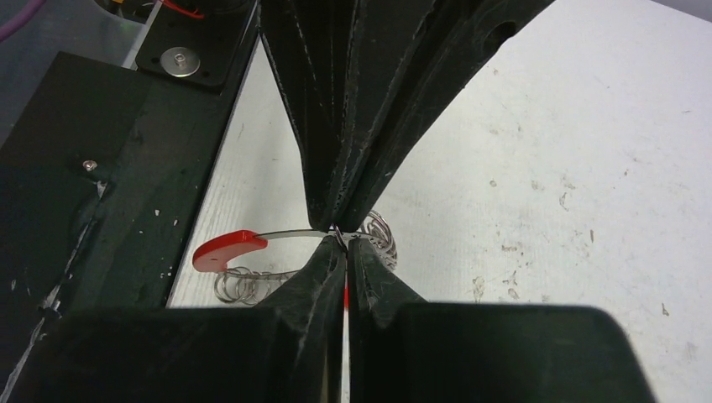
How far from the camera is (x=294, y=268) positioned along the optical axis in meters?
0.269

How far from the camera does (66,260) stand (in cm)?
23.4

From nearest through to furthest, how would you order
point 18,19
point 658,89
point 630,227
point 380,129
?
1. point 380,129
2. point 18,19
3. point 630,227
4. point 658,89

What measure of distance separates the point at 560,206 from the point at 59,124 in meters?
0.426

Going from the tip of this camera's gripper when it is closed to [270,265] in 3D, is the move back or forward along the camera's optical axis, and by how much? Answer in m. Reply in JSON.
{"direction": "forward", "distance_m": 0.116}

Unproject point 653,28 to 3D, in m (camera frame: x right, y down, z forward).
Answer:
(0.412, -0.237, 0.494)

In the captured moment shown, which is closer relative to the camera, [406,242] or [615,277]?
[406,242]

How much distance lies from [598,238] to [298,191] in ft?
0.938

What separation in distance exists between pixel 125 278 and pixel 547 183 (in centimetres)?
36.5

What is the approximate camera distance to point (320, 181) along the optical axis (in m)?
0.119

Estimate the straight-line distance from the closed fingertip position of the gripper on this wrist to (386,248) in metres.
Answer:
0.143

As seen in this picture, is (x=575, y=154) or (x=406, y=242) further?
(x=575, y=154)

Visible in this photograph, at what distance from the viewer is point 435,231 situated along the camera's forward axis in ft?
1.007

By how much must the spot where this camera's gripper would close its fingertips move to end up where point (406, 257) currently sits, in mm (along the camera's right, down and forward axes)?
(46, 27, 143)

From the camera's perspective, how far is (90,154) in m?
0.260

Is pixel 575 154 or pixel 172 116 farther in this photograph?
pixel 575 154

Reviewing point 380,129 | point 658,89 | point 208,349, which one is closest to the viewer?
point 208,349

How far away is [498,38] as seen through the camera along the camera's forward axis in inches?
3.56

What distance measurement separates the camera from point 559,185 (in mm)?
357

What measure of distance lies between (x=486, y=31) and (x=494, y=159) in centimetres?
28.1

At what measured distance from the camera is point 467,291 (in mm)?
294

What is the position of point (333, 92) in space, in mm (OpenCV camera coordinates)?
(-6, -32, 108)

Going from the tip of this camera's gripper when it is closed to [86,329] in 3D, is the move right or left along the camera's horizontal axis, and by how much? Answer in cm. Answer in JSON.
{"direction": "left", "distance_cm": 2.1}

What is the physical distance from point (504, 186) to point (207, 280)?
0.266 m

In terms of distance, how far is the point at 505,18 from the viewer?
8.6 centimetres

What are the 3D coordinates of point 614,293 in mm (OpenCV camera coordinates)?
(237, 84, 327)

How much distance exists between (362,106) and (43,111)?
0.948 ft
